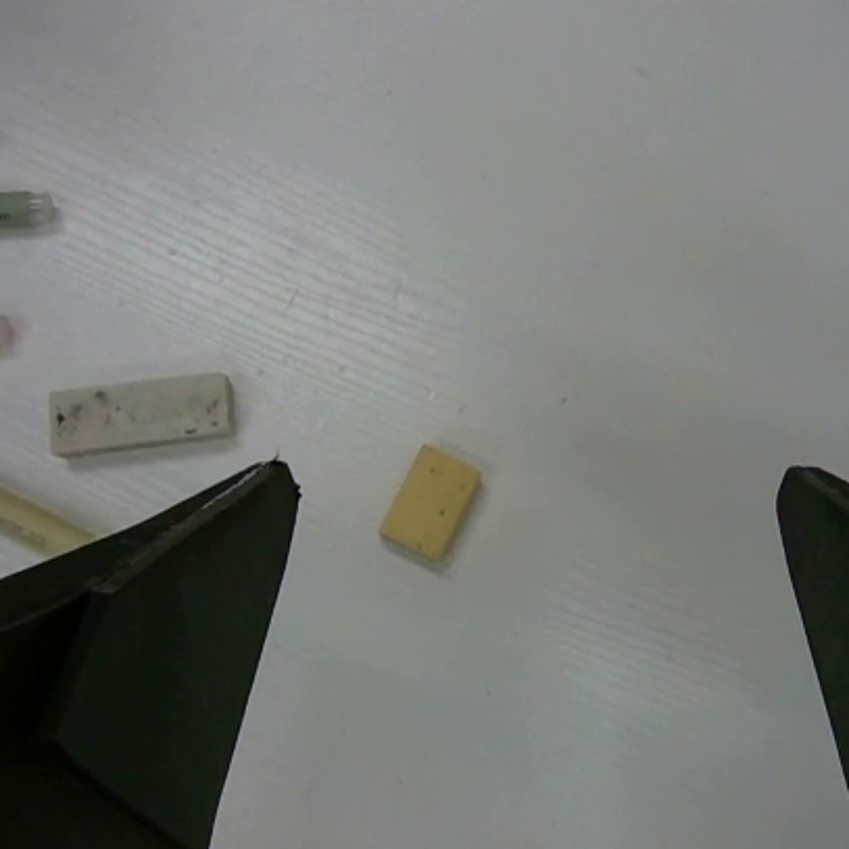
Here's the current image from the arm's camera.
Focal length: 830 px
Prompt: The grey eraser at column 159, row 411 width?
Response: ~2.0cm

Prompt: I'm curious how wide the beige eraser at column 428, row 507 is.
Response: ~2.1cm

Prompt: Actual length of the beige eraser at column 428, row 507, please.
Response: ~3.2cm

